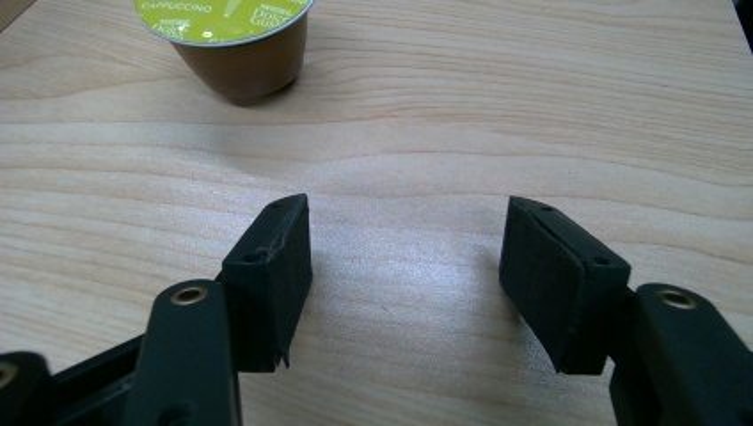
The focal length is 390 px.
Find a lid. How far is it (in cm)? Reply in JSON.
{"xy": [203, 22], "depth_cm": 10.5}
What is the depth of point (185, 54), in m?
0.110
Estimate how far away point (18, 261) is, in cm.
10.9
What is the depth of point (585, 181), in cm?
12.4
